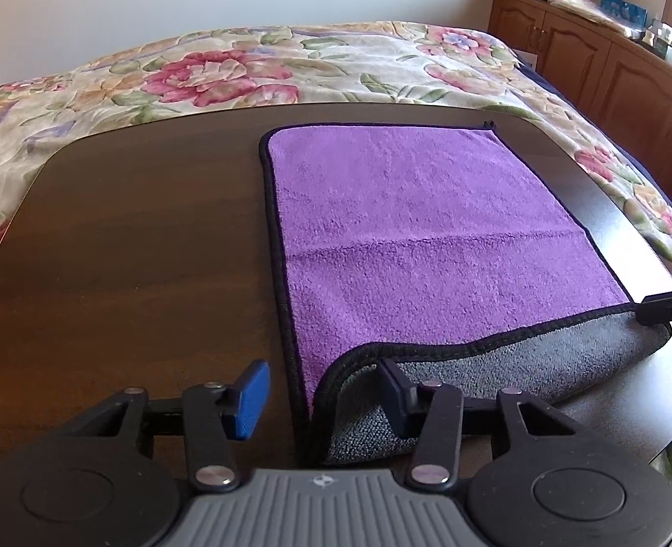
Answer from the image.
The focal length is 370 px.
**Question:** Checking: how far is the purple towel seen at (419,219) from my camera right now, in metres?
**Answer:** 0.276 metres

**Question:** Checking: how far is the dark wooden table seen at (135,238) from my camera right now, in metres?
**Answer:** 0.246 metres

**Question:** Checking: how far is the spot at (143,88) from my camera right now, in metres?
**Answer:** 0.504 metres

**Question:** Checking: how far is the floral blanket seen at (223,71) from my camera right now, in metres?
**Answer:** 0.549 metres

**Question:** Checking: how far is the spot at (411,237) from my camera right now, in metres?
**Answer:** 0.260 metres

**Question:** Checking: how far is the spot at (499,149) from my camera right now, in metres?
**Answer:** 0.378 metres

